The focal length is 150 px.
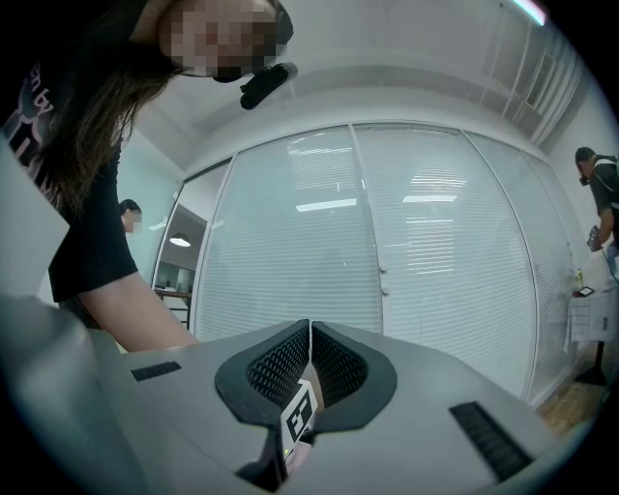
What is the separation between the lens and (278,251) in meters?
0.77

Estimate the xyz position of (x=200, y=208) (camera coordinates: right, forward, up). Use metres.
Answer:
(-1.618, 1.840, 0.556)

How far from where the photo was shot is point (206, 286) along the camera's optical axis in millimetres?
808

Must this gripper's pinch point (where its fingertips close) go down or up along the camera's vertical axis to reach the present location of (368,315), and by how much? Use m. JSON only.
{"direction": "down", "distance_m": 0.245}

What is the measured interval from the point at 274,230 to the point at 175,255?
2.70 meters

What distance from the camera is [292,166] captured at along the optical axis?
961 millimetres

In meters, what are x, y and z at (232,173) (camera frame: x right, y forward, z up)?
(-0.683, 1.130, 0.641)

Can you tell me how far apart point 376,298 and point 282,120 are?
1.82 m

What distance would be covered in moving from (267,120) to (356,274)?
188.8cm

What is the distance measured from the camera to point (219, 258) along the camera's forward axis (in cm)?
85.3

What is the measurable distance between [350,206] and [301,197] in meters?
0.30

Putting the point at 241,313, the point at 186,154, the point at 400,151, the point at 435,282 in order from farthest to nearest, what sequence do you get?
the point at 186,154, the point at 400,151, the point at 241,313, the point at 435,282

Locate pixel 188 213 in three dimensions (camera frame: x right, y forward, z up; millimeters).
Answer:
(-1774, 1744, 476)

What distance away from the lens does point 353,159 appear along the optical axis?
0.86 meters

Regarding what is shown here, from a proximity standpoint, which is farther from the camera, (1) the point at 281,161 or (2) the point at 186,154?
(2) the point at 186,154

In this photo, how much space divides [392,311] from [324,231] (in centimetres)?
48.9

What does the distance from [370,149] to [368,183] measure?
1.160 feet

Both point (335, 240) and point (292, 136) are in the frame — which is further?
point (292, 136)

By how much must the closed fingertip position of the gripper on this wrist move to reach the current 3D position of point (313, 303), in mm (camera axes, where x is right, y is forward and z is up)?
(25, 530, -207)

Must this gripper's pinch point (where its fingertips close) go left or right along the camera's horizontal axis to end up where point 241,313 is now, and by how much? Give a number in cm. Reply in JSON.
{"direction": "left", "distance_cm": 35.8}

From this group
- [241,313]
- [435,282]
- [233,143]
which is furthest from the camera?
[233,143]

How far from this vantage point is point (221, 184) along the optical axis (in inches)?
43.20

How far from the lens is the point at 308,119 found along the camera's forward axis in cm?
117.1

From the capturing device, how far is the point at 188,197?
1650mm

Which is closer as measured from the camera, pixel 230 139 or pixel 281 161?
pixel 281 161

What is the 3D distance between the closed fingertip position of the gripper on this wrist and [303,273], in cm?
59.4

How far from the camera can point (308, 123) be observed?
114.2cm
